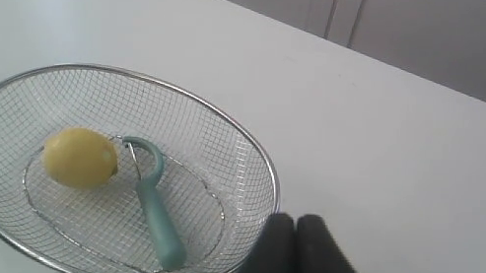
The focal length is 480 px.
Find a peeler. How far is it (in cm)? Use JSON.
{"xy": [167, 242], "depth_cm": 43.5}
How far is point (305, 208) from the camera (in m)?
0.525
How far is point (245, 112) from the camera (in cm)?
61.1
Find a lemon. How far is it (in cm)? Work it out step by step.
Position in the image: (79, 156)
Edges: (79, 128), (79, 188)
Apparent size = 188 - 128 = 60 px
Actual size ≈ 5.7 cm
Depth = focal length * actual size / apparent size = 480 * 5.7 / 60 = 45.6 cm
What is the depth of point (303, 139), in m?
0.596
